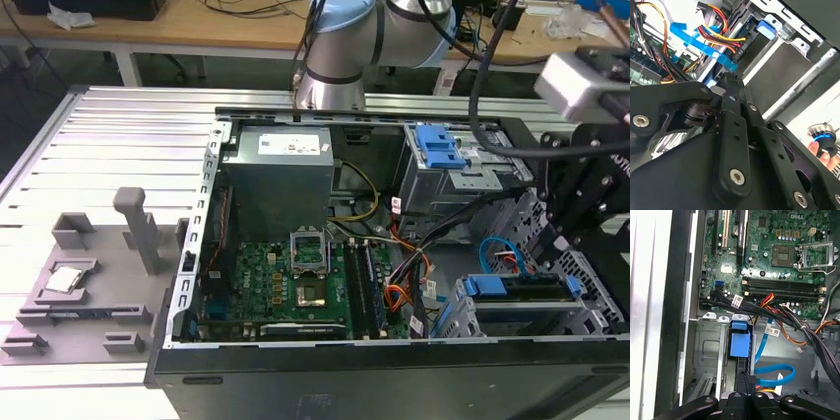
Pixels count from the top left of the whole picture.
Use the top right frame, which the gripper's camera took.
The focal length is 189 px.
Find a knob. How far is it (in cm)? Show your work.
Pixel: (823, 141)
Endpoints: (818, 123), (831, 157)
Size in the image = sqrt((831 - 818)**2 + (157 - 123)**2) = 36 px
Actual size ~ 7.7 cm
Distance from the camera = focal length * actual size / size in the image = 189 * 7.7 / 36 = 40.4 cm
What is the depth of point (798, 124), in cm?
43.4
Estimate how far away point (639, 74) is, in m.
0.354
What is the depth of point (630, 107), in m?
0.073
